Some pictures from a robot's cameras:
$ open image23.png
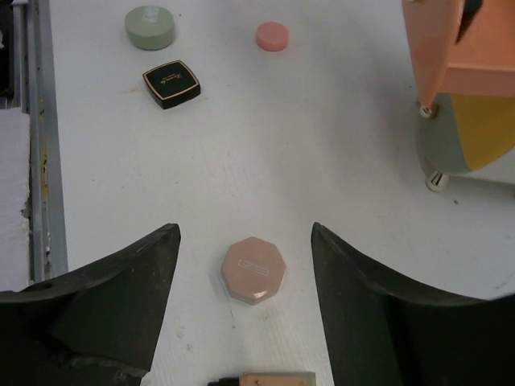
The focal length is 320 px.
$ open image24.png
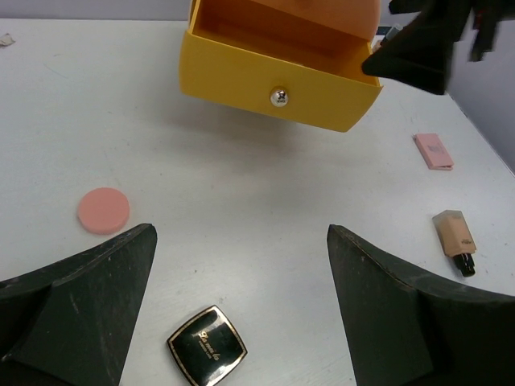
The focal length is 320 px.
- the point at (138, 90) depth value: 47.9 centimeters
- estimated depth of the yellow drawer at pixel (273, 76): 34.1 centimeters
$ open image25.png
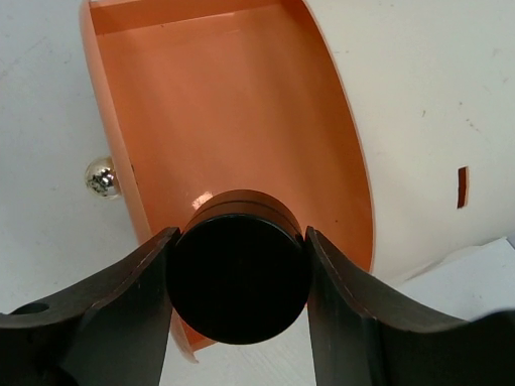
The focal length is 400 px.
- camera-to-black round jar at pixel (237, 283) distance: 12.7 centimeters
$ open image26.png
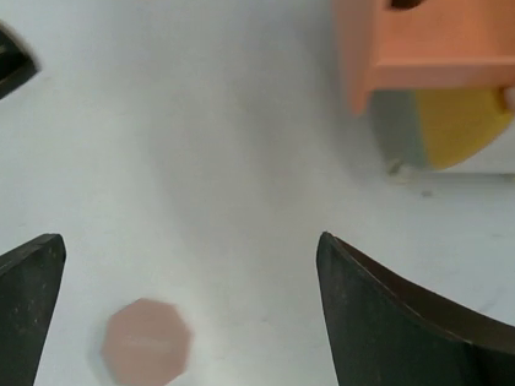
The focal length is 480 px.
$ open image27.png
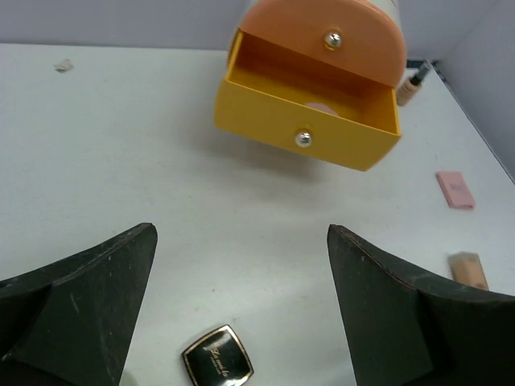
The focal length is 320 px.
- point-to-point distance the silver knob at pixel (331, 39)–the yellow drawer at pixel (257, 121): 12.7 centimeters
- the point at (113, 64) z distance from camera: 54.3 centimeters
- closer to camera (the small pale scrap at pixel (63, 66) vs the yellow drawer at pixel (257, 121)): the yellow drawer
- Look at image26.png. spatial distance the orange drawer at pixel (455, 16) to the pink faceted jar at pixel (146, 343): 30.2 centimeters
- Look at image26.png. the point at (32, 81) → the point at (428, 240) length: 39.6 centimeters
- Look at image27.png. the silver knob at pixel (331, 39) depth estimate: 36.6 centimeters
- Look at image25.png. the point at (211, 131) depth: 24.1 centimeters
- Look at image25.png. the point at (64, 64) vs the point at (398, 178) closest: the point at (398, 178)
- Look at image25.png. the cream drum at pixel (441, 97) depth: 19.2 centimeters
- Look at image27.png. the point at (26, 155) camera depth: 42.8 centimeters
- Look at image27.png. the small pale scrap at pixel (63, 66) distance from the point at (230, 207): 36.6 centimeters
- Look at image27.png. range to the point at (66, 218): 40.2 centimeters
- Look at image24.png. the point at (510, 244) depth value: 53.7 centimeters
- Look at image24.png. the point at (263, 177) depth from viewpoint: 46.4 centimeters
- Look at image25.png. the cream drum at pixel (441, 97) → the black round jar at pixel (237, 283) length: 13.9 centimeters
